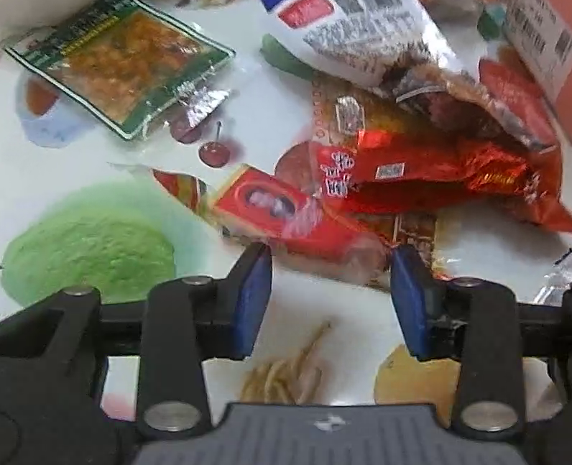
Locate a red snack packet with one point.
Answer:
(293, 220)

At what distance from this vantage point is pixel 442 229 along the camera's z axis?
0.287 metres

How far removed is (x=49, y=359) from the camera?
77 millimetres

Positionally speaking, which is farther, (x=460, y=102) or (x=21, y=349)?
(x=460, y=102)

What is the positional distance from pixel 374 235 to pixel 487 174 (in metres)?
0.068

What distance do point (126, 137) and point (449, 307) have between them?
0.787 ft

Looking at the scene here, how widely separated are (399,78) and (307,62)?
0.057 metres

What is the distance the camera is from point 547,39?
333 millimetres

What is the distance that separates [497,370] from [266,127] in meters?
0.263

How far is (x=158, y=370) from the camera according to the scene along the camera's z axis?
7.7cm

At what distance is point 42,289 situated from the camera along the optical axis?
24.9cm

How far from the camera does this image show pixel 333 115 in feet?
1.059

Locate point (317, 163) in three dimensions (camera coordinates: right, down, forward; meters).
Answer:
(0.018, -0.039, 0.301)

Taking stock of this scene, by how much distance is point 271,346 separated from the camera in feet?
0.809

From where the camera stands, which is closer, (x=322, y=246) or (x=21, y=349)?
(x=21, y=349)

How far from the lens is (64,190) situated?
0.927 ft

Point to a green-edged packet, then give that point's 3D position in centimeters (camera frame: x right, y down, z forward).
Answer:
(121,58), at (-11.1, -11.0, 33.0)

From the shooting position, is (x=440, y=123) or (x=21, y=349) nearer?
(x=21, y=349)

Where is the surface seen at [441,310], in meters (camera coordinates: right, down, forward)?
(0.031, 0.017, 0.106)
